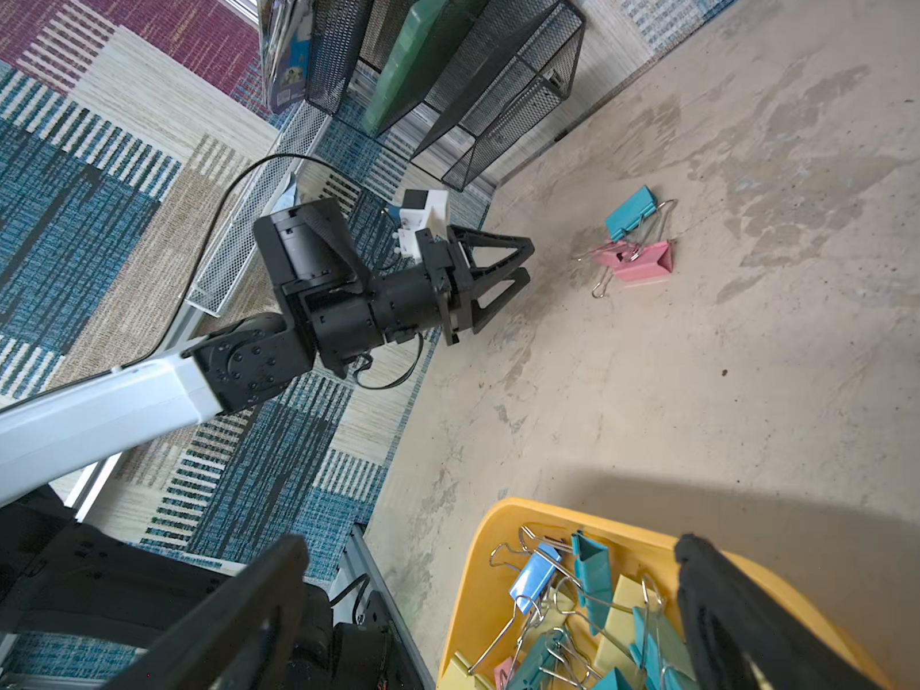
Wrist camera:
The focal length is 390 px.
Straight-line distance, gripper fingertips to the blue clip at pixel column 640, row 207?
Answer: The gap between the jaw tips and the blue clip at pixel column 640, row 207 is about 0.372 meters.
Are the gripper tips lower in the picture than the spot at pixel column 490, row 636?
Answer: No.
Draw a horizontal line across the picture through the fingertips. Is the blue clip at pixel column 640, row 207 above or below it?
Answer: The blue clip at pixel column 640, row 207 appears above the fingertips in the picture.
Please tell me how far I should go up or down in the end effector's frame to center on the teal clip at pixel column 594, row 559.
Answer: The TCP, moving up or down in the end effector's frame to center on the teal clip at pixel column 594, row 559, needs to go 0.133 meters down.
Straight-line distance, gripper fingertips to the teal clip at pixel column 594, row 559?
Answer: The gap between the jaw tips and the teal clip at pixel column 594, row 559 is about 0.177 meters.
